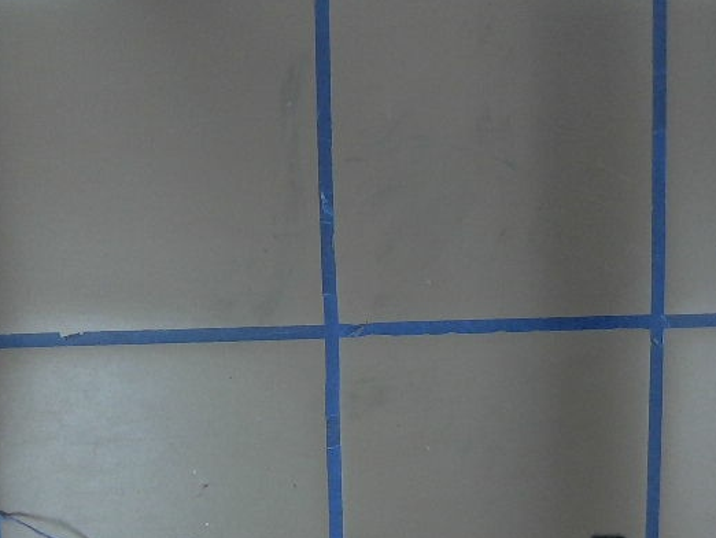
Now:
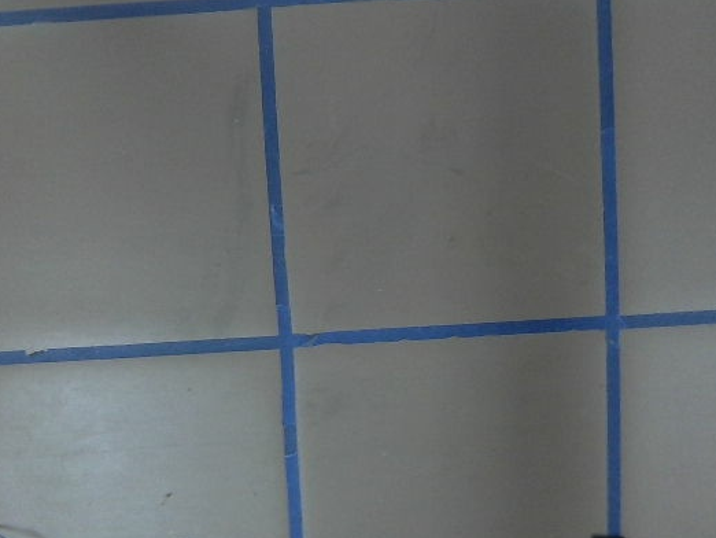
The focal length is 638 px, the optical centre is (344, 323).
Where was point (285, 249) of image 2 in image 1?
[335, 236]
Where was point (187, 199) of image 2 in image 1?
[235, 182]
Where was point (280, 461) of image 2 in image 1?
[321, 453]
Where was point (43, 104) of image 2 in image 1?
[89, 78]
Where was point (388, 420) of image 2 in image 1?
[432, 414]
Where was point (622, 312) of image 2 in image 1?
[666, 311]
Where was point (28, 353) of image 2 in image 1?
[62, 335]
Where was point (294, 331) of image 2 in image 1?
[340, 321]
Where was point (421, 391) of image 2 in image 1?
[466, 385]
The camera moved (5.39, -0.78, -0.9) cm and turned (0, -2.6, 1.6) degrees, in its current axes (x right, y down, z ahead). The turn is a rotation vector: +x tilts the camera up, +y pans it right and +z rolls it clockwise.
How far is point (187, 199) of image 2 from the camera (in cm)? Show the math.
In image 1: (235, 182)
Lens distortion: small
Corrected for the turn = (235, 182) rotated by (0, 2.6, -1.6) degrees = (261, 186)
Parallax in x = 261 - 187 = 74 px
Pixels from centre = 261 - 344 = -83 px
Depth = (focal length × move right - pixels from centre × move ahead) / parallax = (638 × 5.39 - (-83) × (-0.9)) / 74 = (3438.82 - 74.7) / 74 = 3364.12 / 74 = 45.5 cm
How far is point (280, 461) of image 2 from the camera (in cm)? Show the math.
In image 1: (321, 453)
Lens distortion: small
Corrected for the turn = (321, 453) rotated by (0, 2.6, -1.6) degrees = (354, 453)
Parallax in x = 354 - 280 = 74 px
Pixels from centre = 354 - 344 = 10 px
Depth = (focal length × move right - pixels from centre × move ahead) / parallax = (638 × 5.39 - 10 × (-0.9)) / 74 = (3438.82 - (-9)) / 74 = 3447.82 / 74 = 46.6 cm
